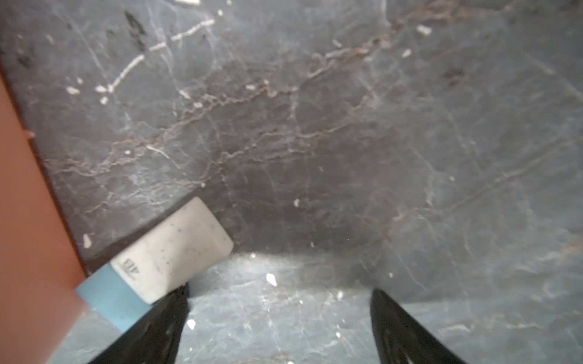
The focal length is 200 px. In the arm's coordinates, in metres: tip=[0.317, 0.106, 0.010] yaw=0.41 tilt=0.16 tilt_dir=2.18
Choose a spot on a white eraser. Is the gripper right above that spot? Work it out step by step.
White eraser: at (176, 249)
Going straight down, the gripper lands at: (282, 292)
Offset right in the image ~ -0.047 m
Offset up in the image ~ 0.022 m
Image right, in the arm's axes = (cos(yaw), sin(yaw)) = (cos(0.41), sin(0.41)) = (0.917, 0.399)
Image up, in the arm's axes = (-sin(yaw), cos(yaw)) = (-0.399, 0.917)
Move = offset right * image right + offset up * image up = -0.047 * (0.917, 0.399) + 0.022 * (-0.399, 0.917) = (-0.052, 0.001) m
New position = tip + move = (0.317, 0.106) + (-0.052, 0.001) = (0.265, 0.107) m
Length of the move = sqrt((-0.052)**2 + 0.001**2) = 0.052 m
Lined up (within 0.02 m)? 0.052 >= 0.02, so no
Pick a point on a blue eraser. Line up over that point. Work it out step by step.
Blue eraser: at (111, 298)
Going straight down, the gripper lands at: (282, 292)
Offset right in the image ~ -0.078 m
Offset up in the image ~ 0.001 m
Image right, in the arm's axes = (cos(yaw), sin(yaw)) = (cos(0.41), sin(0.41)) = (0.917, 0.399)
Image up, in the arm's axes = (-sin(yaw), cos(yaw)) = (-0.399, 0.917)
Move = offset right * image right + offset up * image up = -0.078 * (0.917, 0.399) + 0.001 * (-0.399, 0.917) = (-0.072, -0.030) m
New position = tip + move = (0.317, 0.106) + (-0.072, -0.030) = (0.245, 0.076) m
Length of the move = sqrt((-0.072)**2 + (-0.030)**2) = 0.078 m
Lined up before the move (within 0.02 m)? 0.078 >= 0.02, so no
